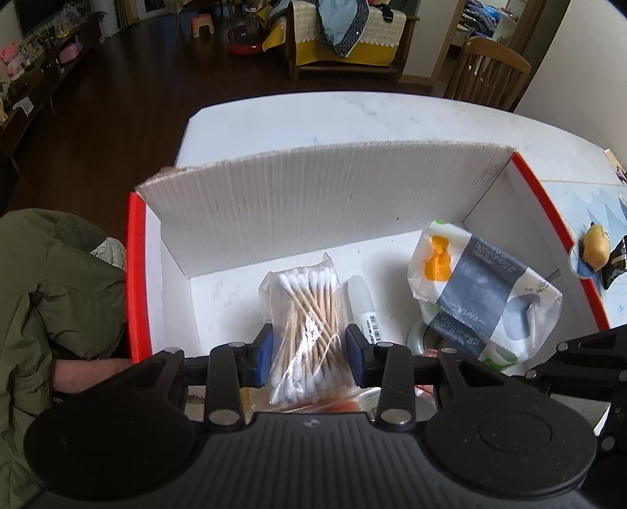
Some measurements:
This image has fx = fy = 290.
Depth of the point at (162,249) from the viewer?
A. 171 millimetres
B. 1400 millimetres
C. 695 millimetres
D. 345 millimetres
A
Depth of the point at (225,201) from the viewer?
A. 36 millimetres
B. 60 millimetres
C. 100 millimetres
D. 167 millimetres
D
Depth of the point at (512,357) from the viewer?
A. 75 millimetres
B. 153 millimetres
B
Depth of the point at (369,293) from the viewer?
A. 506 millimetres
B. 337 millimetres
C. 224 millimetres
C
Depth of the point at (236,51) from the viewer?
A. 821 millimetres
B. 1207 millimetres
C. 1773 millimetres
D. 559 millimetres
C
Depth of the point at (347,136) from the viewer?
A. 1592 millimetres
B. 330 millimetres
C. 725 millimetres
B
